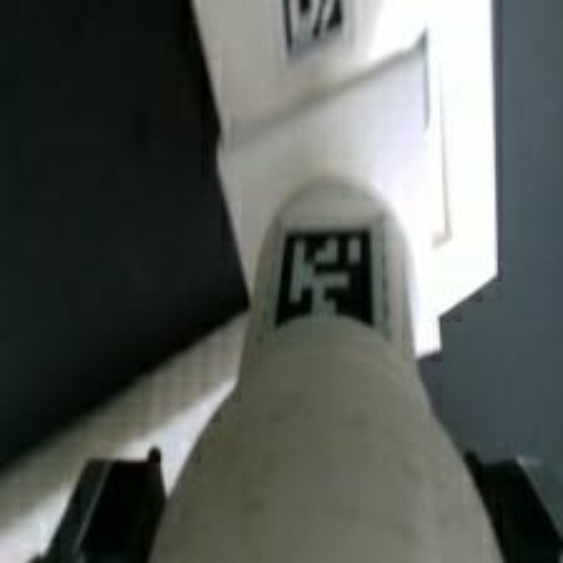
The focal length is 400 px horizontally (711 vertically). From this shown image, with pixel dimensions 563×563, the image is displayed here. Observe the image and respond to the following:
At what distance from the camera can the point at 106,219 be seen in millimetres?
184

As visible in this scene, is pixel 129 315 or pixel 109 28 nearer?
pixel 109 28

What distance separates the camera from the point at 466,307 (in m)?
0.222

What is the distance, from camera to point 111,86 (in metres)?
0.169

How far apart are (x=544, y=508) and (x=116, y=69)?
6.67 inches

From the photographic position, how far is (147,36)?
0.166 metres

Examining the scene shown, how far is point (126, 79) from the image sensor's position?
0.169 meters

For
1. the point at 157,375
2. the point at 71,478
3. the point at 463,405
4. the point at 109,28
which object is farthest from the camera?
the point at 463,405

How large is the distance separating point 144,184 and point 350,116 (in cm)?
10.1

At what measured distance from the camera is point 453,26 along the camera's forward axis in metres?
0.150

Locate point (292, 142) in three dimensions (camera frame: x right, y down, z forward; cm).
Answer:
(0.2, -2.6, 13.4)

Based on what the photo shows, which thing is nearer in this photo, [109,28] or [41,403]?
[109,28]

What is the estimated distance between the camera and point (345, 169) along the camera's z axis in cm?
13.3

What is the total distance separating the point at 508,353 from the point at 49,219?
0.247 meters

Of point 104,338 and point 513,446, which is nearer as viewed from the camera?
point 104,338

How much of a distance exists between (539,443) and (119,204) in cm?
26.2

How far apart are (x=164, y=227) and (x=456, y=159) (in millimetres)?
131

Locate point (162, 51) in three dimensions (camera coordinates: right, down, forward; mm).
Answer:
(-52, -54, 168)

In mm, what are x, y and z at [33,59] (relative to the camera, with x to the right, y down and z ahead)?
(-103, -50, 163)

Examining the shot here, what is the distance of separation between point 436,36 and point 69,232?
0.165m

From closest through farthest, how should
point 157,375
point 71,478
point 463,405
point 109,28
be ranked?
point 109,28 → point 71,478 → point 157,375 → point 463,405

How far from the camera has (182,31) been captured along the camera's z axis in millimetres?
167

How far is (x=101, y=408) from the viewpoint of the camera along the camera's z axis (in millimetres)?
208
